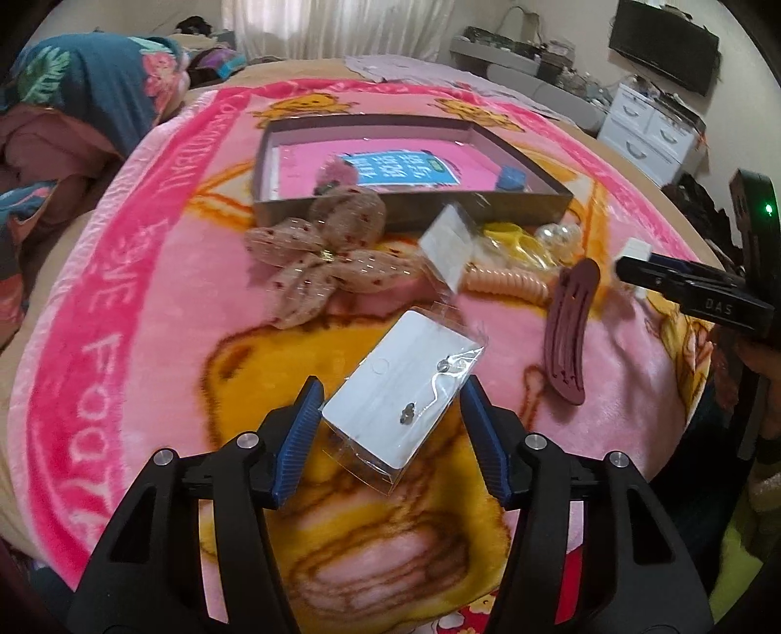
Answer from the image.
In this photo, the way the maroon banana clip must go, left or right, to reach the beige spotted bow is left.
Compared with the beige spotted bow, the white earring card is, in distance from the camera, closer.
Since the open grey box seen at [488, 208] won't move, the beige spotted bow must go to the right in the image to meet it.
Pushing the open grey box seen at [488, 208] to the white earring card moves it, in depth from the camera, closer
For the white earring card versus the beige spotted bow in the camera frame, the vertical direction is down.
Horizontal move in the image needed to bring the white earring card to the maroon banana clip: right.
